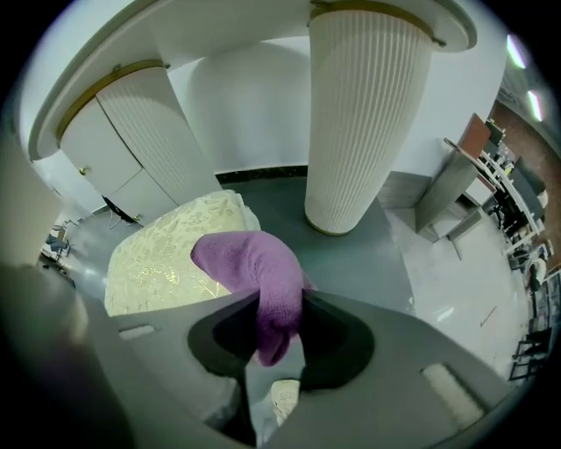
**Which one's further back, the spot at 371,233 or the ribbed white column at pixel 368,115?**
spot at 371,233

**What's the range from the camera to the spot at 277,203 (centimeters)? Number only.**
73.2

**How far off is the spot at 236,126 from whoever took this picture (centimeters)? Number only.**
56.3

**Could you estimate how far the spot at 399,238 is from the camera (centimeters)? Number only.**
83.5

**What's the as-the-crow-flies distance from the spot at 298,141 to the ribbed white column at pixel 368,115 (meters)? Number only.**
0.516

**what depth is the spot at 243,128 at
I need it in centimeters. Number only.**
57.5

